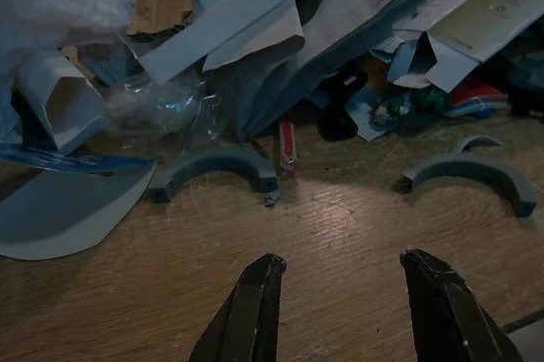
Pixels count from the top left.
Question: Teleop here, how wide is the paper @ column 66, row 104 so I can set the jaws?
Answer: About 3.0 cm, judging by the image.

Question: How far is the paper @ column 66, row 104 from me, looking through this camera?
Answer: Maybe 20.9 cm.

